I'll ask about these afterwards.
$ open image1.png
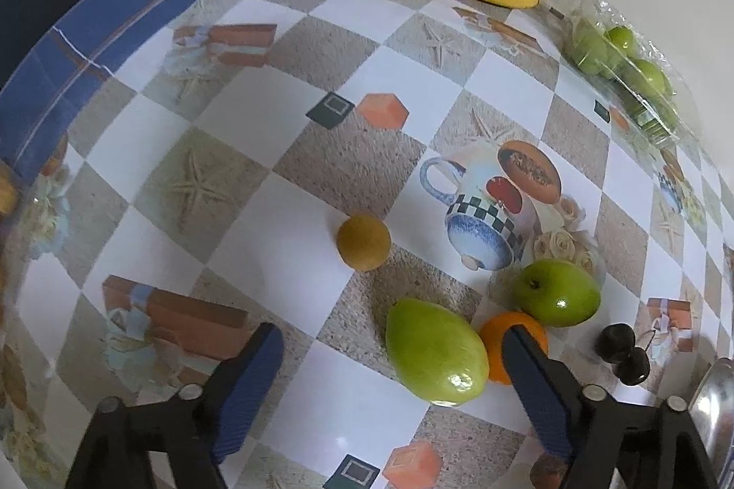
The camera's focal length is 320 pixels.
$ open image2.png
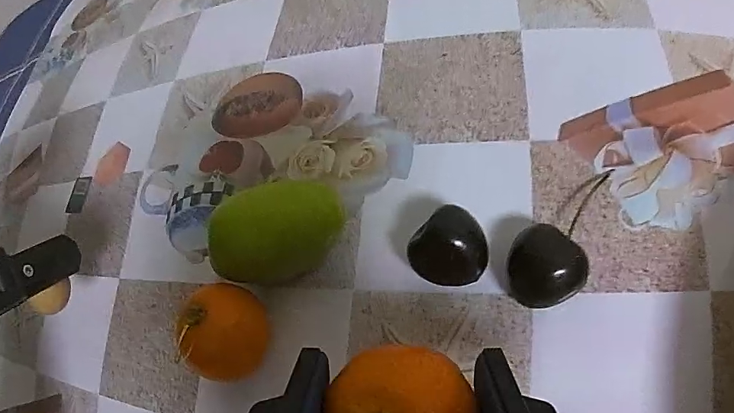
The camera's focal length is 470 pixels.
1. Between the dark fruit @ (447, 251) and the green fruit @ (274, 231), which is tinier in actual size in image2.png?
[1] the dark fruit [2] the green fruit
1
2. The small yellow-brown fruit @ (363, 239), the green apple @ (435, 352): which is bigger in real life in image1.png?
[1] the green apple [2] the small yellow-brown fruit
1
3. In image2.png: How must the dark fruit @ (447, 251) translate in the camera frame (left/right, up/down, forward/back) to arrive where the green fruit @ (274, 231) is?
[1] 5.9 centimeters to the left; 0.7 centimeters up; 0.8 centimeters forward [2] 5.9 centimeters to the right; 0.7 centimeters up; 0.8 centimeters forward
1
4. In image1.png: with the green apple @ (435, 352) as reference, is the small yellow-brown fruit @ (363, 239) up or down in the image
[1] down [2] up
2
